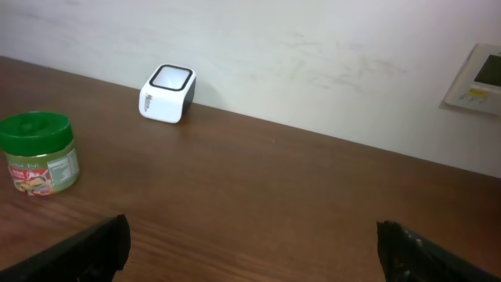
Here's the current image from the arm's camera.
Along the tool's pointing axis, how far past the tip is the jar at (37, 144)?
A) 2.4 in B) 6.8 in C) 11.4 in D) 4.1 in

B

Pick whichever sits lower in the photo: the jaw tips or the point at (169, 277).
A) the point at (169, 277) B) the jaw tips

A

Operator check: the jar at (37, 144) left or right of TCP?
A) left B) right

A

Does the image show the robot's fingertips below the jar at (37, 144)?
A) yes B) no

A

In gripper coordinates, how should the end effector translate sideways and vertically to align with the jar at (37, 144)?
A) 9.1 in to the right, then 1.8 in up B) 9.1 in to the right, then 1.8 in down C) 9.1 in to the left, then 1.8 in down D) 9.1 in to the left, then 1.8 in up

C

